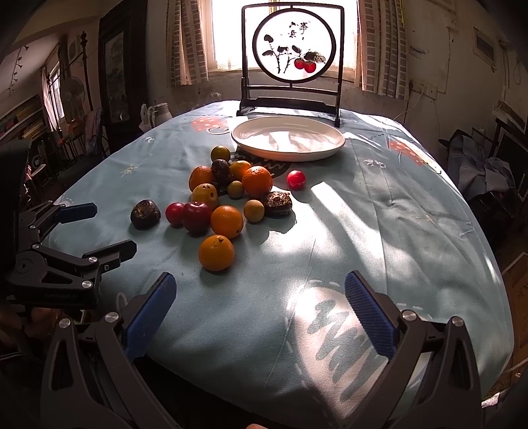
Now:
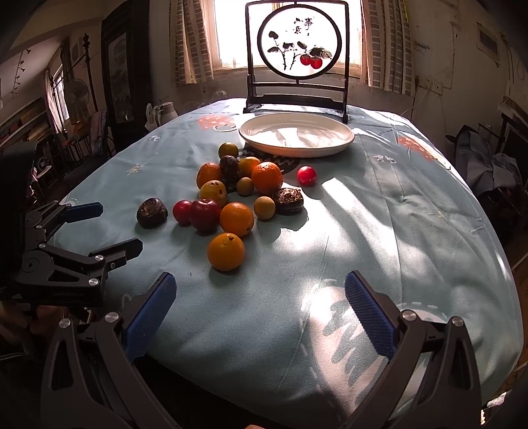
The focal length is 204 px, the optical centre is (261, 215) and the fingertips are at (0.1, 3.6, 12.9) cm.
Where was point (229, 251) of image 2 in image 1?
[219, 252]
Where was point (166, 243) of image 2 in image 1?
[159, 243]
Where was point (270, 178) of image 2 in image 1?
[260, 181]
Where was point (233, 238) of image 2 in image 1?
[222, 240]
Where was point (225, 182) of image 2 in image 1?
[216, 186]
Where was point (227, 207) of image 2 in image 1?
[218, 210]
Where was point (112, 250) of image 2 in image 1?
[106, 251]
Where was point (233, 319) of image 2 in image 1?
[223, 316]
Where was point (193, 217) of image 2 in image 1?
[185, 219]
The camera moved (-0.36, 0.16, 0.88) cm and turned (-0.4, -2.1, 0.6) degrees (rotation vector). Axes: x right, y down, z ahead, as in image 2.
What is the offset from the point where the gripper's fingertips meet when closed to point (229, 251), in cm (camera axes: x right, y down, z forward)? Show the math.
Match in image 1: (219, 252)
Lens distortion: small
Corrected for the turn = (219, 252) rotated by (0.4, 2.1, -0.6) degrees = (227, 251)
Disparity in x = 227 - 229 = -2 px, too small to triangulate
Estimated depth ≈ 17.7 cm
Right of the camera = (x - centre x) * depth / focal length = (229 - 261) * 17.7 / 204 = -2.8 cm
Down from the camera = (y - centre y) * depth / focal length = (251 - 215) * 17.7 / 204 = 3.1 cm
From the fingertips = (right, down, depth) - fingertips = (-2.8, 3.1, 17.7) - (0.1, 3.6, 12.9) = (-2.9, -0.5, 4.8) cm
Would closing now pinch that exact spot? no
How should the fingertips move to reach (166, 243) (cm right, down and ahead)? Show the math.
Match in image 1: (159, 243)
Lens distortion: too large to triangulate
Estimated depth ≈ 22.3 cm
Right of the camera ≈ -11.4 cm
Down from the camera ≈ 3.3 cm
From the fingertips = (right, down, depth) - fingertips = (-11.4, 3.3, 22.3) - (0.1, 3.6, 12.9) = (-11.5, -0.3, 9.4) cm
Would closing now pinch that exact spot? no
